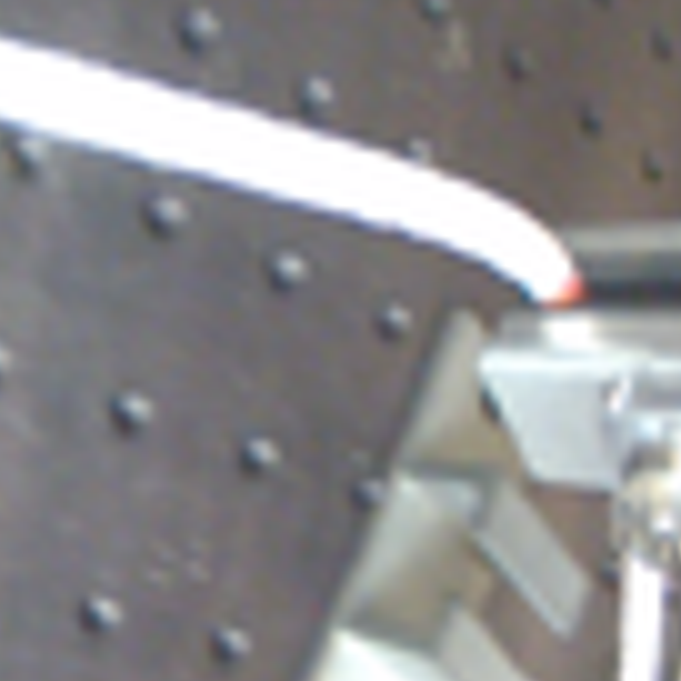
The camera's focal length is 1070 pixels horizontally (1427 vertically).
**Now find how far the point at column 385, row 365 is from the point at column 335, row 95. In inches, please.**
1.6 in.

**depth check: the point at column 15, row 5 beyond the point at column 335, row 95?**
No.

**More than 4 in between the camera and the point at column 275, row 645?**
Yes.

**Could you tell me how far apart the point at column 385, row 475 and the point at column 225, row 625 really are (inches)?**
1.6 in.

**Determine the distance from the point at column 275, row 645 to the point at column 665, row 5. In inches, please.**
6.4 in.

